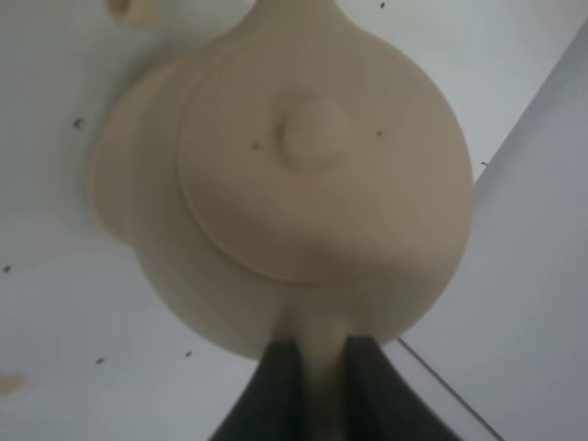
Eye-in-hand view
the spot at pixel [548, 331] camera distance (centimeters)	43
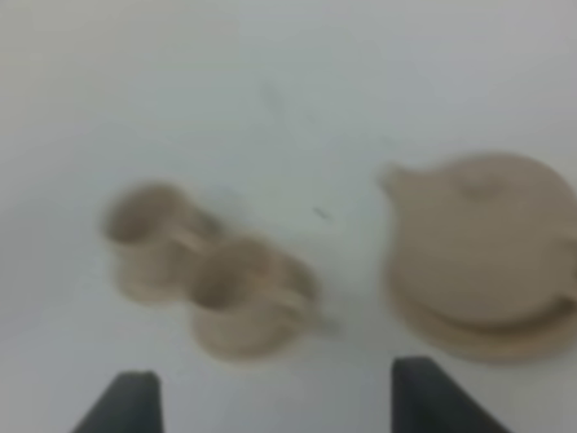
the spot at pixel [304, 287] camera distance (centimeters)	45
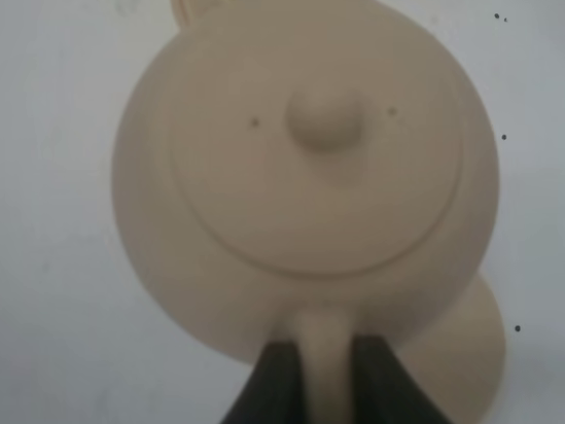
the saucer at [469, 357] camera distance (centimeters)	30
